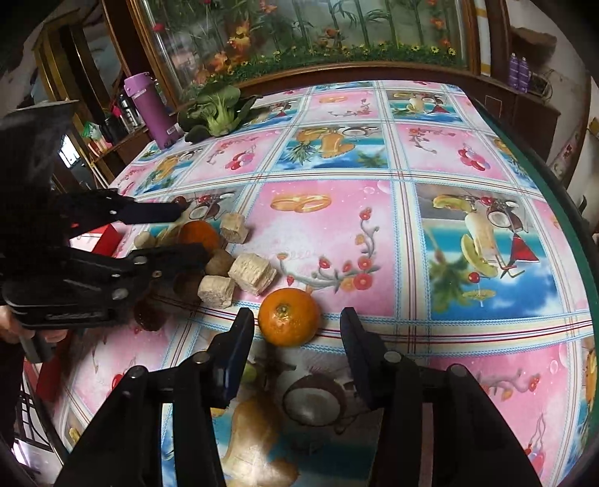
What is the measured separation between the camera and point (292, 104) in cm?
36.9

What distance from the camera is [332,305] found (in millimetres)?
129

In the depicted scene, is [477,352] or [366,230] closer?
[477,352]

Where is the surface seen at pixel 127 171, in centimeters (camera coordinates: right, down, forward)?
(-39.7, -19.1, 40.7)

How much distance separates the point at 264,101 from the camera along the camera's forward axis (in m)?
0.412

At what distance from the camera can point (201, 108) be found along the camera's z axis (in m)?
0.308

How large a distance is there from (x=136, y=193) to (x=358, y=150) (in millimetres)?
354

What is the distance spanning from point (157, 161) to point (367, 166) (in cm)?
41.8

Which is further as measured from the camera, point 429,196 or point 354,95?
point 354,95

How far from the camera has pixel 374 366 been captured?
0.231ft

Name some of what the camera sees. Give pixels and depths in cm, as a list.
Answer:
- purple bottle [150, 108]: 36.1 cm
- lone orange [288, 317]: 10.7 cm
- green bok choy [217, 108]: 31.8 cm

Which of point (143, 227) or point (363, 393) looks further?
point (143, 227)

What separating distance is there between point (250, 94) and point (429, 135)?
3.610ft

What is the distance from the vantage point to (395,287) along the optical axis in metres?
0.126

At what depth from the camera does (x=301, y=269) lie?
0.490ft

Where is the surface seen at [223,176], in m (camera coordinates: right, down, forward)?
(-0.086, -0.090, 0.252)

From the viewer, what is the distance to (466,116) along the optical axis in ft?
0.803

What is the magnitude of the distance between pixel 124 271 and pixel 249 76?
50.32 inches
